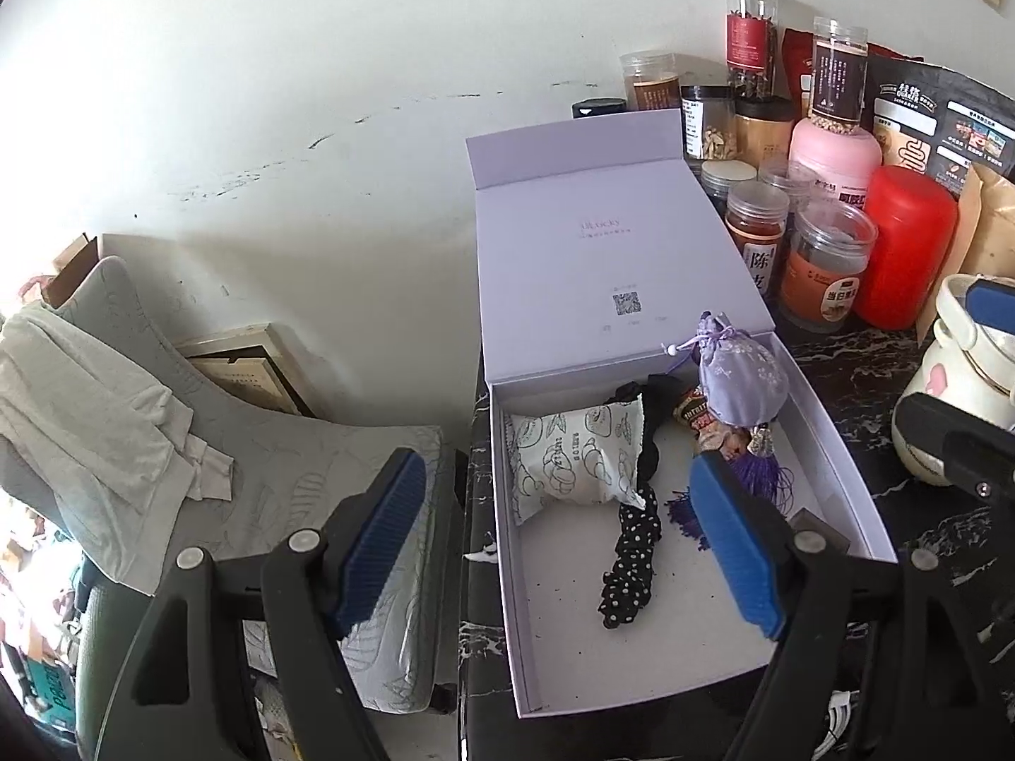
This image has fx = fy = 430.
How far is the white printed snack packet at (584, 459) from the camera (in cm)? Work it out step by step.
Actual size: about 8.5 cm
Edges: (511, 468), (639, 453)
Size in pixels = sqrt((639 - 511)^2 + (468 - 453)^2) = 129 px
Depth = focal length * actual size / size in pixels = 430 * 8.5 / 129 = 28.3 cm
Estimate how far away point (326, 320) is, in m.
0.656
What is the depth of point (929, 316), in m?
0.336
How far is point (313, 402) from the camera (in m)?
0.798
